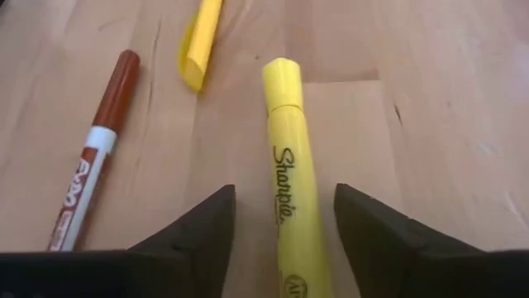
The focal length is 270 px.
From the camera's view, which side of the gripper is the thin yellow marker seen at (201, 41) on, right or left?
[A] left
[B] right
[A] left
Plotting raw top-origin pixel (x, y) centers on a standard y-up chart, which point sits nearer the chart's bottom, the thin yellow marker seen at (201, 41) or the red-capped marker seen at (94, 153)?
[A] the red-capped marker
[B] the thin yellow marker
[B] the thin yellow marker
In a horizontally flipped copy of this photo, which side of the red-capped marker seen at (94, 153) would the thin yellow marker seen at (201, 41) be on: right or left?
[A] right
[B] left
[B] left
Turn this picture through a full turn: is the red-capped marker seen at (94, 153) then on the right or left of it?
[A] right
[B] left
[B] left
